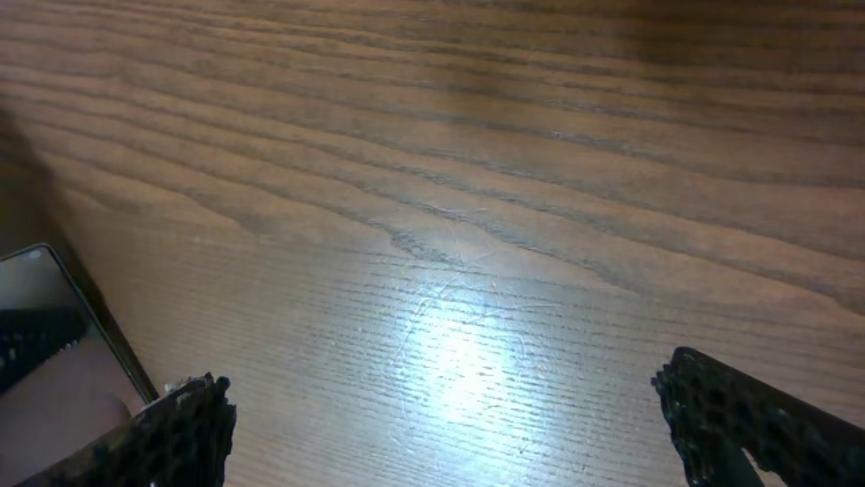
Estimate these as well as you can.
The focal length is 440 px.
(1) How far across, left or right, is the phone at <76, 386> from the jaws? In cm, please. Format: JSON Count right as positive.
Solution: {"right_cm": -21.1}
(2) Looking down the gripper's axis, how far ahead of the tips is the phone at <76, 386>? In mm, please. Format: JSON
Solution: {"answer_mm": 126}
